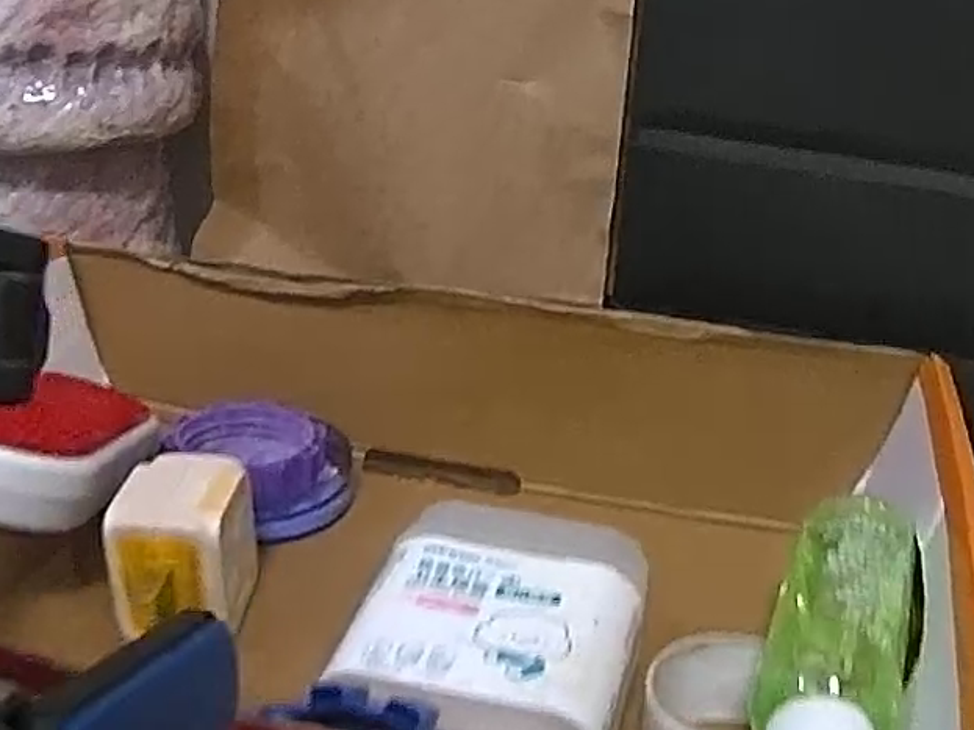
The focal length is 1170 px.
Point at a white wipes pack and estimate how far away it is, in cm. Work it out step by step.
Position in the image: (501, 621)
Edge pixels: (365, 600), (632, 674)
Size in pixels = √((632 − 365)² + (674 − 600)²) = 277 px
True size ≈ 6.2 cm
Distance = focal length × true size / size in pixels = 1170 × 6.2 / 277 = 26.2 cm
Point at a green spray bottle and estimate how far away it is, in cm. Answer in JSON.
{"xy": [845, 629], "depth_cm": 23.7}
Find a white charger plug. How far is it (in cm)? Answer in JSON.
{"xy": [180, 543], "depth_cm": 28.0}
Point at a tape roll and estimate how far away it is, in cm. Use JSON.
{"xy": [696, 715], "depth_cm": 26.7}
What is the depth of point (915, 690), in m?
0.23
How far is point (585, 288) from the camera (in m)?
0.44
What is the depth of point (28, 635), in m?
0.29
